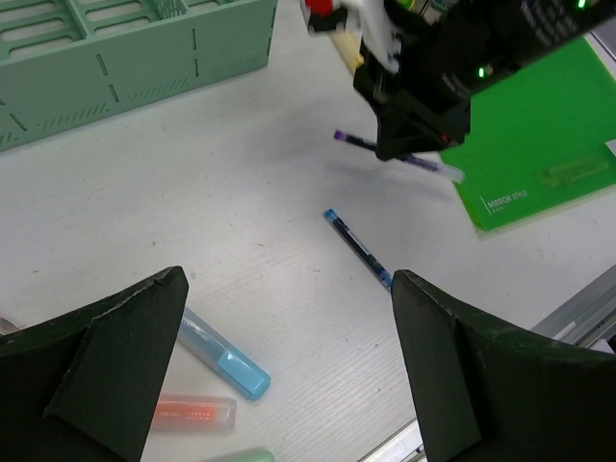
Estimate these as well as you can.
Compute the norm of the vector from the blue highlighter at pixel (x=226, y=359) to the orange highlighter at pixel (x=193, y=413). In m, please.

About 0.046 m, straight-line.

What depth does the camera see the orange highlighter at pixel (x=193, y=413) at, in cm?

Maybe 28.7 cm.

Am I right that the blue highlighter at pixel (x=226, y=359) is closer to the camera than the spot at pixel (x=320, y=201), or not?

yes

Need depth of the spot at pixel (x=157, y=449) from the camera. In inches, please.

The spot at pixel (x=157, y=449) sits about 11.2 in away.

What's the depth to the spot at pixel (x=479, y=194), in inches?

It's roughly 16.1 in from the lens.

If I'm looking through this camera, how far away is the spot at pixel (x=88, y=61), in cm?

About 29.5 cm from the camera.

